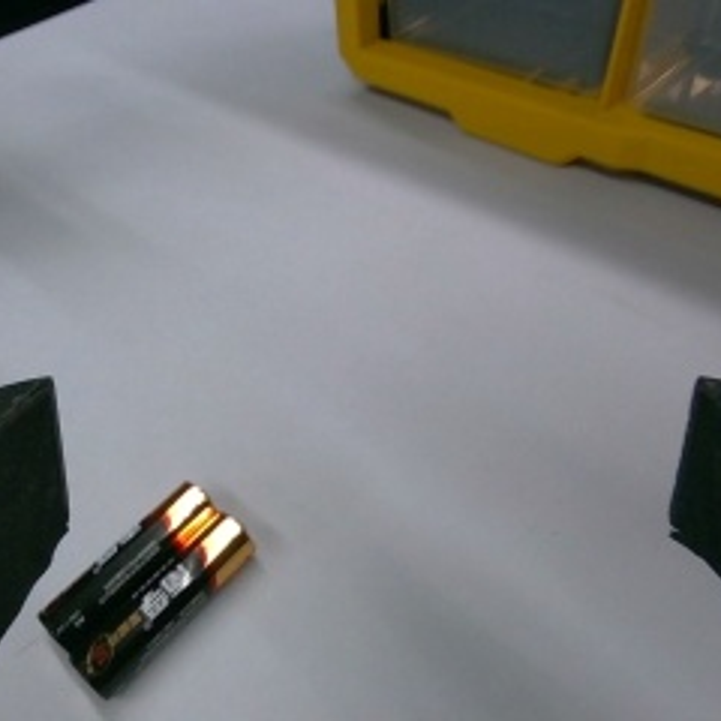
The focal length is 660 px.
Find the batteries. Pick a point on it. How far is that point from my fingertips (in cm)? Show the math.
Where the fingertips would meet: pixel (360, 398), depth ≈ 11.2 cm
Batteries: pixel (148, 584), depth ≈ 15.7 cm
Ahead = object depth − fingertip depth = 15.7 − 11.2 = 4.5 cm
Right of the fingertips ≈ -4.7 cm
Down from the fingertips ≈ 4.7 cm
Total distance = √(ahead² + right² + down²) = √(4.5² + (-4.7)² + 4.7²) = 8.0 cm
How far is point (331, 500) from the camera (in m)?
0.18
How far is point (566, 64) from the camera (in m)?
0.26
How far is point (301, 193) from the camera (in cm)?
27.9
